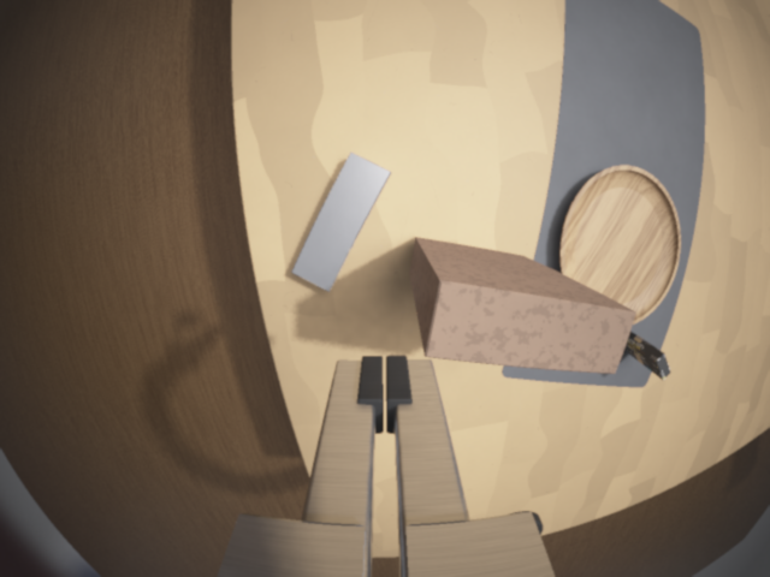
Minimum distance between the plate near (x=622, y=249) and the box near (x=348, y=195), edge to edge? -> Approximately 0.16 m.
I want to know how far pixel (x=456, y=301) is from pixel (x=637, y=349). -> Approximately 0.28 m.
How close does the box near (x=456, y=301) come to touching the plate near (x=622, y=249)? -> Approximately 0.03 m.
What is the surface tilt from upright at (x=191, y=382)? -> Approximately 90°.
